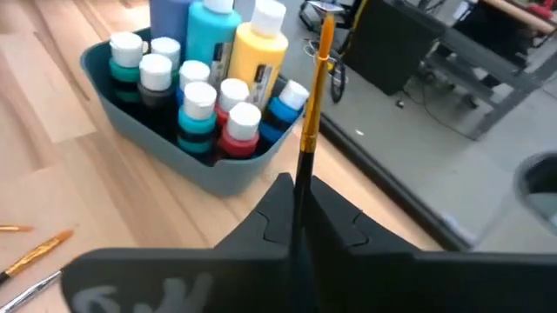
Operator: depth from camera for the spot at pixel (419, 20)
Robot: Around 198.8 centimeters.
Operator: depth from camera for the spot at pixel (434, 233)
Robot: Around 34.4 centimeters.
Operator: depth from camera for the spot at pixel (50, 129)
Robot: Around 29.0 centimeters.
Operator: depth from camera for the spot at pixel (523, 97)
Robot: Around 199.1 centimeters.
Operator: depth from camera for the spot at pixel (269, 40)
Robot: Around 25.2 centimeters.
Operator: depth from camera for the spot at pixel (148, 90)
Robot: Around 25.9 centimeters.
